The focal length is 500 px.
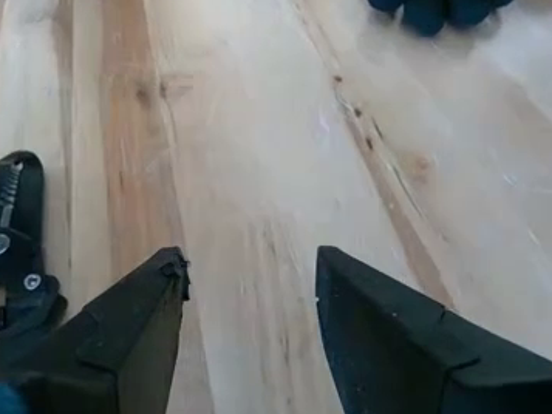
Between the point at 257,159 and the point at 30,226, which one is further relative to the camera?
the point at 257,159

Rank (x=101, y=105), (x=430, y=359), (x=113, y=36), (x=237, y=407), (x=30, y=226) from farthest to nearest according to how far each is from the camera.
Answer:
(x=113, y=36) → (x=101, y=105) → (x=30, y=226) → (x=237, y=407) → (x=430, y=359)

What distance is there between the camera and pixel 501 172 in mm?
225

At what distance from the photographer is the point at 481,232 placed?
20.4 centimetres

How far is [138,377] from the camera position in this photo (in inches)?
2.56

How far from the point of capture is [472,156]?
0.229 metres

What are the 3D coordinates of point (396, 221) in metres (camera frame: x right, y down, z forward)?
(0.046, 0.005, 0.204)

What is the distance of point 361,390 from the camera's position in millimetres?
86

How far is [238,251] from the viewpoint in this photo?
0.189 metres

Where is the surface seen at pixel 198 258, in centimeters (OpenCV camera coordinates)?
(-2.9, 1.9, 18.6)

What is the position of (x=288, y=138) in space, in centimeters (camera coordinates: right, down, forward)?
(0.5, -3.1, 23.0)

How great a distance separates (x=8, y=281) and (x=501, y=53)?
0.265 m

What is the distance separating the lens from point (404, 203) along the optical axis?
210 millimetres

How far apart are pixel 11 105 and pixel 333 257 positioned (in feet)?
0.660

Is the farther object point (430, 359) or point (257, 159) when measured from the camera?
point (257, 159)

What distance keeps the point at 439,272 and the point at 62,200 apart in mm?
148

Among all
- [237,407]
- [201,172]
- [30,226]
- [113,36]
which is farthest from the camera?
[113,36]

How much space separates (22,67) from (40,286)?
0.482ft

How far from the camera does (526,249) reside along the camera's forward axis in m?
0.200

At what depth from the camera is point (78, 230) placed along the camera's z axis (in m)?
0.189

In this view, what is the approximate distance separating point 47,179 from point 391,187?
14.5cm

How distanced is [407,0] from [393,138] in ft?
0.337
